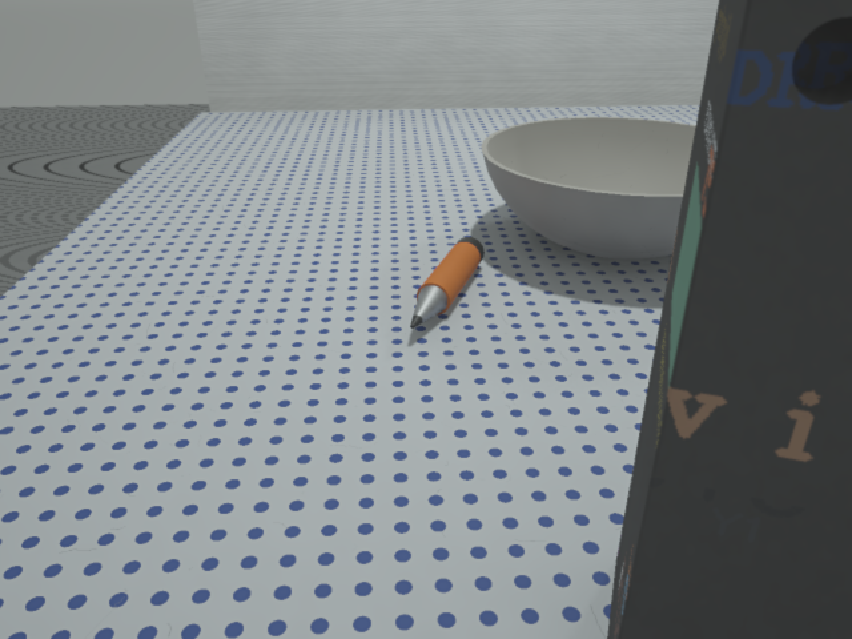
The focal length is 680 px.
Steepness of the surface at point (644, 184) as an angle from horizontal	43 deg
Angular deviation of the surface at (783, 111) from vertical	0 deg
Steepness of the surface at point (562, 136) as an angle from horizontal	69 deg
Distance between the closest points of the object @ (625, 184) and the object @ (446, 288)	27 mm
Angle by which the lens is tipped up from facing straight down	61 deg
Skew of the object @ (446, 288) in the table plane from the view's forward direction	20 deg
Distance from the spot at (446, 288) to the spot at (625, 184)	191 mm
